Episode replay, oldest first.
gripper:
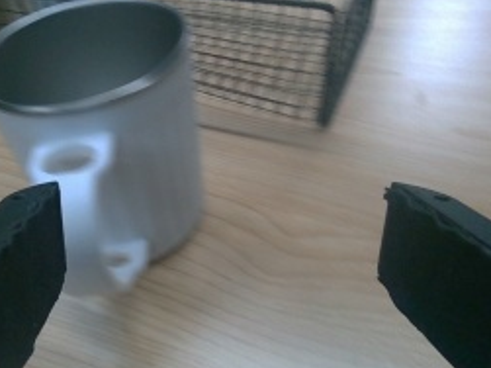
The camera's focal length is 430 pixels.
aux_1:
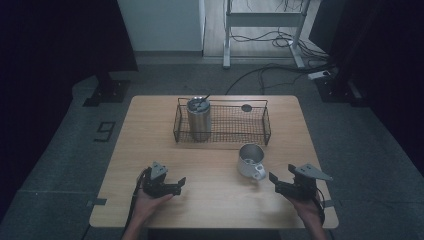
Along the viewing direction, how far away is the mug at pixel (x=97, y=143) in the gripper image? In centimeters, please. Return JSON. {"answer_cm": 14.1}
